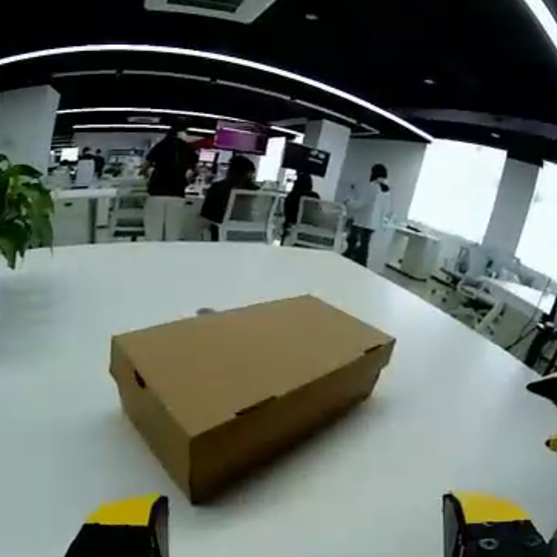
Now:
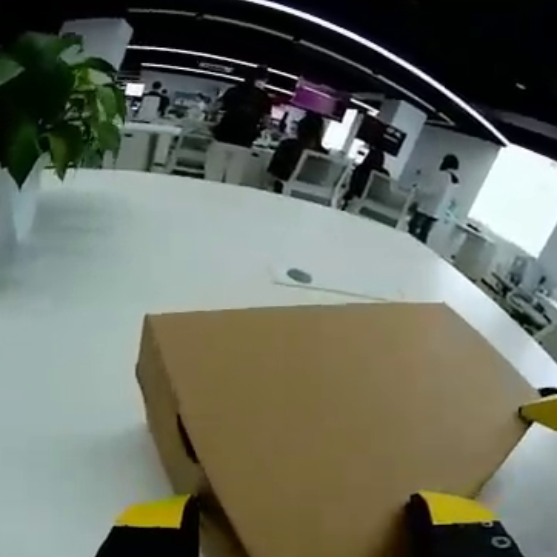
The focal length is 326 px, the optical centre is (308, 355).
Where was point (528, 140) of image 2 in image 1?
[451, 132]
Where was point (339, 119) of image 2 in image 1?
[262, 152]
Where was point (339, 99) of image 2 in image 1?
[259, 133]
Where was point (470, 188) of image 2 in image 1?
[403, 192]
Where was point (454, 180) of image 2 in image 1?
[384, 189]
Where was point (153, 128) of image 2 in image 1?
[91, 193]
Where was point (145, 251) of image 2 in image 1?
[87, 314]
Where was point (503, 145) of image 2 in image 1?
[429, 142]
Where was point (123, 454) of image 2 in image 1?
[79, 447]
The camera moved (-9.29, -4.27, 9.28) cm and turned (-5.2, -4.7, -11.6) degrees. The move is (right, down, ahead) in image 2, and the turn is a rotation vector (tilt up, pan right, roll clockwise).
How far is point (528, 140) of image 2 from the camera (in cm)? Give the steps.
Same point in image 1: (451, 132)
Lens distortion: too large to triangulate
Estimated depth ≈ 359.6 cm
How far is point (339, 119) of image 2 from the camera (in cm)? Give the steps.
Same point in image 1: (262, 152)
Lens distortion: too large to triangulate
Estimated depth ≈ 272.2 cm
